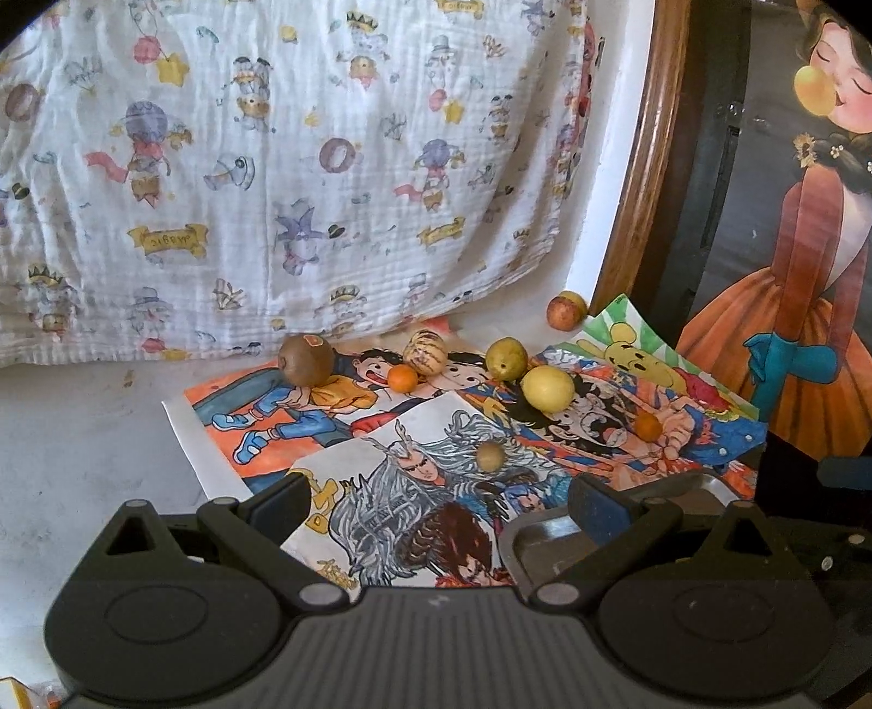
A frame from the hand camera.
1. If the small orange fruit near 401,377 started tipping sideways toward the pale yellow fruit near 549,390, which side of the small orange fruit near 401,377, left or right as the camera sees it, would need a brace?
Right.
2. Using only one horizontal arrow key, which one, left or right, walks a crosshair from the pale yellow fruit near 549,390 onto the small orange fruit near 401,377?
Left.
